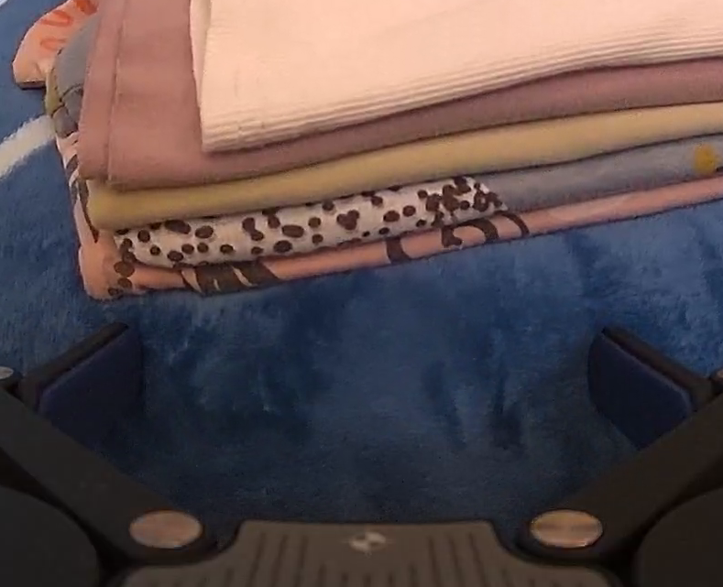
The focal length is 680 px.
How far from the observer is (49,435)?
0.263 feet

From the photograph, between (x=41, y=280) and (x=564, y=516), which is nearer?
(x=564, y=516)

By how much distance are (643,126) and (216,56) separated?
0.114m

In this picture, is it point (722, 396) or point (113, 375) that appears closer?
point (722, 396)

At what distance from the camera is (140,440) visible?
0.146 metres

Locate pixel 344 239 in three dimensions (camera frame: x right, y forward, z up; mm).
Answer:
(-4, 166, 13)

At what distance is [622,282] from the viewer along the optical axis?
17.3cm

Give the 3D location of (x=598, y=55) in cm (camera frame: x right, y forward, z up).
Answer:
(6.0, 15.5, 5.8)

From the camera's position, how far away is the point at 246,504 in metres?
0.139

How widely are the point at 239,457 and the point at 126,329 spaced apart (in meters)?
0.037

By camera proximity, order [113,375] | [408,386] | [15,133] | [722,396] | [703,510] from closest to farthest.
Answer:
[703,510] < [722,396] < [113,375] < [408,386] < [15,133]

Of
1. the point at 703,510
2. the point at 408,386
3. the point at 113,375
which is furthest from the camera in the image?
the point at 408,386

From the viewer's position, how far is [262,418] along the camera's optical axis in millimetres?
150

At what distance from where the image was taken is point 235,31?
15.4cm

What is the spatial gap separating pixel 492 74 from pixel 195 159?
0.072 meters

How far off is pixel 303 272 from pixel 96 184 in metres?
0.055

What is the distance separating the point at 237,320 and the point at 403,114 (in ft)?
0.208

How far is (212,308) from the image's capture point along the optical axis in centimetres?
16.5

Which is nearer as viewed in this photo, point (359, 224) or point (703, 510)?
point (703, 510)

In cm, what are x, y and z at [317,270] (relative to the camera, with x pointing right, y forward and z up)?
(-1.1, 17.0, 0.6)

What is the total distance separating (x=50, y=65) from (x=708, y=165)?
22.3cm

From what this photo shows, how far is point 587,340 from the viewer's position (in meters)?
0.165

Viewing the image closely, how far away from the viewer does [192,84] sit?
0.157 m
